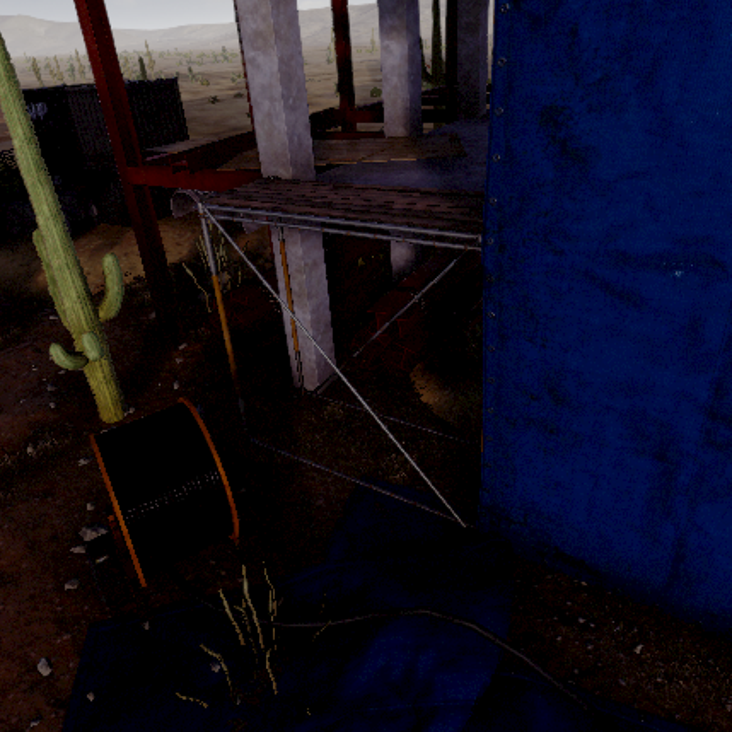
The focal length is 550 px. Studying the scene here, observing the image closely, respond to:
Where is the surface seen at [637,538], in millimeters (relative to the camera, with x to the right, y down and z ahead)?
(2818, 1745, 5968)

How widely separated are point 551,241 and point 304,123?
16.2ft

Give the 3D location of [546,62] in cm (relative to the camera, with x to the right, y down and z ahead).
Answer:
(144, -242, 410)

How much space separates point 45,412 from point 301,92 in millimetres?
7211

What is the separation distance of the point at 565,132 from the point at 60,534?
8.01 m

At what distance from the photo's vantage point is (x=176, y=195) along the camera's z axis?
1896 centimetres

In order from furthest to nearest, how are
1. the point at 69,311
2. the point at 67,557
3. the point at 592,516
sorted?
1. the point at 69,311
2. the point at 67,557
3. the point at 592,516

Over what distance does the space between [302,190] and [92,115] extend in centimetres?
1442

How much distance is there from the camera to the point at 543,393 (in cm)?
567

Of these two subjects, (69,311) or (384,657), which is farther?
(69,311)

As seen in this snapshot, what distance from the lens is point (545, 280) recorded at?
5.03 meters

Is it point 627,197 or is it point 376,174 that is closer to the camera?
point 627,197

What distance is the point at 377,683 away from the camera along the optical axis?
5565mm

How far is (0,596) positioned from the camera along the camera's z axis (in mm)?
7044

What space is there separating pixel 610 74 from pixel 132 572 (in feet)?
22.9

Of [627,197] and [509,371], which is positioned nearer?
[627,197]

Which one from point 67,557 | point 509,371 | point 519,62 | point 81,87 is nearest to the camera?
point 519,62

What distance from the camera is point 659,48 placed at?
146 inches

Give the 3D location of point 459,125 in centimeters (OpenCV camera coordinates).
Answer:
(230, -595, 1282)

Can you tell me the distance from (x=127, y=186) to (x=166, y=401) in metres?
4.31

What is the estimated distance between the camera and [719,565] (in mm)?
5623

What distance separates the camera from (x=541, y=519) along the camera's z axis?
21.4ft

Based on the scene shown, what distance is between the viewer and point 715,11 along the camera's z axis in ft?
11.3
